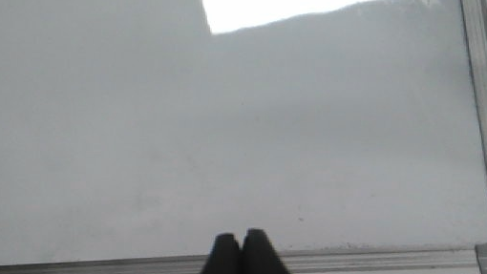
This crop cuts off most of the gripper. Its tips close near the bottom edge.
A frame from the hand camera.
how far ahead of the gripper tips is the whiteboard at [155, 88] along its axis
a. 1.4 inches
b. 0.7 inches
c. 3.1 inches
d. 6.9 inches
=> d.
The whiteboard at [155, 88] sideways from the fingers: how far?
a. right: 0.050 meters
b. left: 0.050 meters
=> b.
